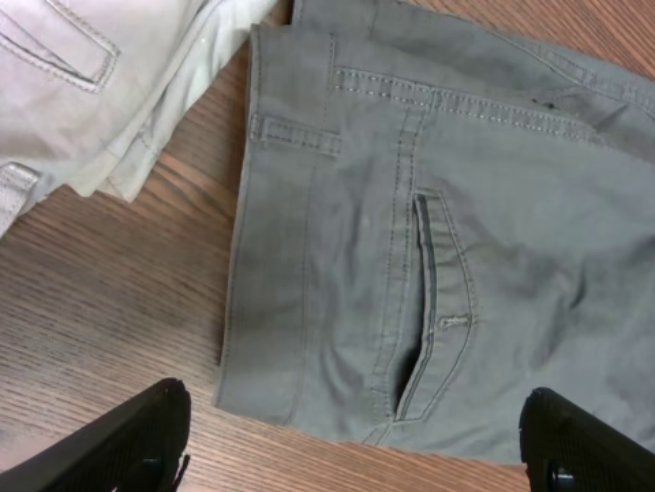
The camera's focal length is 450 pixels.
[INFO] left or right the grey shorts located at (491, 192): right
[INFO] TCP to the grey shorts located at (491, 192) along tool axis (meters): 0.186
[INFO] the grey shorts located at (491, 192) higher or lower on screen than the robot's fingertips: higher
